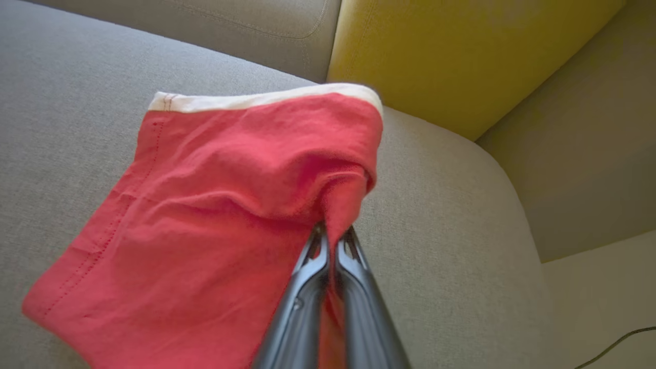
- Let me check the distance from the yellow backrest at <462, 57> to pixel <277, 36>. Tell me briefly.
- Taking depth into account, the yellow backrest at <462, 57> and pixel <277, 36> are 30.4 centimetres apart.
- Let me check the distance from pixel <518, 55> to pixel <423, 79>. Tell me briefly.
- Taking depth into account, pixel <518, 55> and pixel <423, 79> are 11.8 centimetres apart.
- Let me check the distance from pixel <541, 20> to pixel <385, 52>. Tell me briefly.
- Taking depth into account, pixel <541, 20> and pixel <385, 52> are 18.6 centimetres apart.
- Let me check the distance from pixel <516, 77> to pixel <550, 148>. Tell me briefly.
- Taking depth into account, pixel <516, 77> and pixel <550, 148> are 12.3 centimetres apart.
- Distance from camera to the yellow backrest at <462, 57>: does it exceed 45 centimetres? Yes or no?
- no
